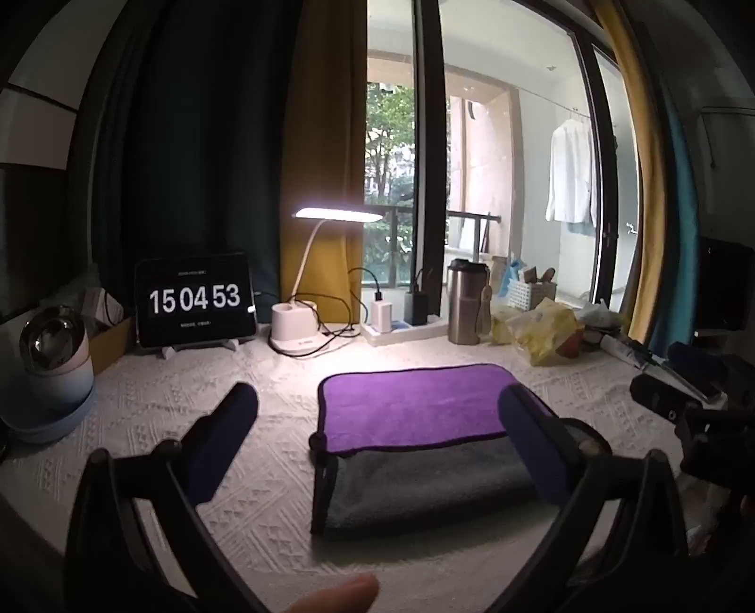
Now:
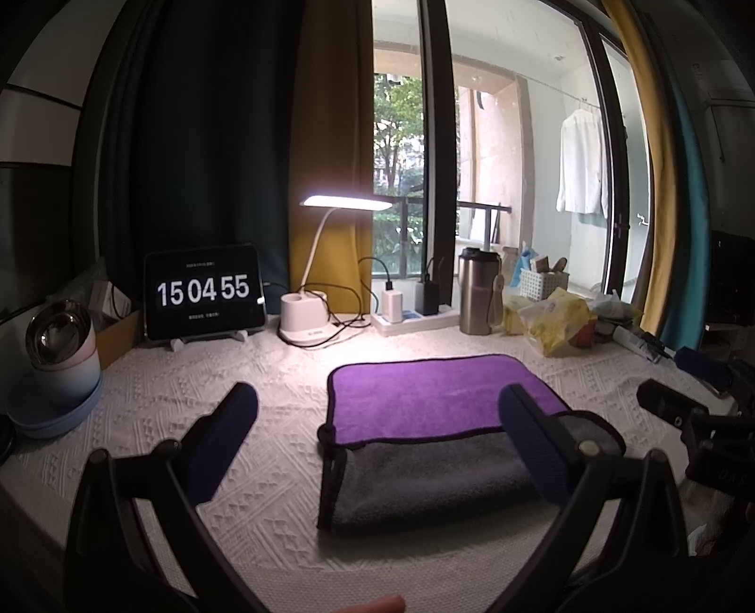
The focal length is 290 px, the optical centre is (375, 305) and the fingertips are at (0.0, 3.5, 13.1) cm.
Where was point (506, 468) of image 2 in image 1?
[493, 473]
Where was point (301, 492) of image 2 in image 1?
[294, 499]
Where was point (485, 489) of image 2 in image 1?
[473, 494]
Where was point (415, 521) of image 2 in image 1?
[405, 525]
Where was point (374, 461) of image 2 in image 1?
[365, 468]
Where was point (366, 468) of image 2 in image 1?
[357, 475]
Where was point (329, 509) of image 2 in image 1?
[321, 515]
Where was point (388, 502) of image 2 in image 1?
[379, 507]
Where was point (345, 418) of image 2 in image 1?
[336, 426]
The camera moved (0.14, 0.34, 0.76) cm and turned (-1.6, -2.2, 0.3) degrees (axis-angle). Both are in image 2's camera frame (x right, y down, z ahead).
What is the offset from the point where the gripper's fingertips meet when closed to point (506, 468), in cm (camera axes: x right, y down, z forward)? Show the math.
Same point in image 1: (493, 473)
Lens distortion: too large to triangulate
Depth by eye ≈ 21.0 cm
Right of the camera ≈ 11.7 cm
Down from the camera ≈ 14.6 cm
From the fingertips = (right, down, depth) - fingertips = (11.7, 14.6, 21.0) - (0.0, 3.5, 13.1) = (11.7, 11.1, 7.9) cm
Would closing now pinch that exact spot? no
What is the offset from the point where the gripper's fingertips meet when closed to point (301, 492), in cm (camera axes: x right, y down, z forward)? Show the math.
Same point in image 1: (294, 499)
Lens distortion: too large to triangulate
Depth by eye ≈ 20.5 cm
Right of the camera ≈ -6.4 cm
Down from the camera ≈ 16.2 cm
From the fingertips = (right, down, depth) - fingertips = (-6.4, 16.2, 20.5) - (0.0, 3.5, 13.1) = (-6.4, 12.7, 7.4) cm
Would closing now pinch that exact spot? no
